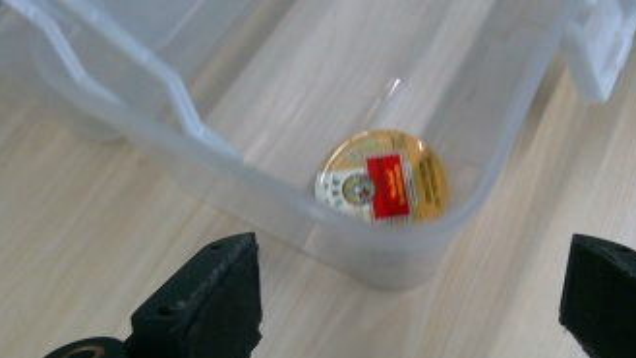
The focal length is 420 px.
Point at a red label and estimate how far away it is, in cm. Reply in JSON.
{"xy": [381, 179], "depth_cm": 22.3}
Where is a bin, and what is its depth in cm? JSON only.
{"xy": [285, 59], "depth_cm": 28.5}
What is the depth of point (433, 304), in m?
0.226
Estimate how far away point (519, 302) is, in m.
0.224
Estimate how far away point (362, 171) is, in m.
0.225
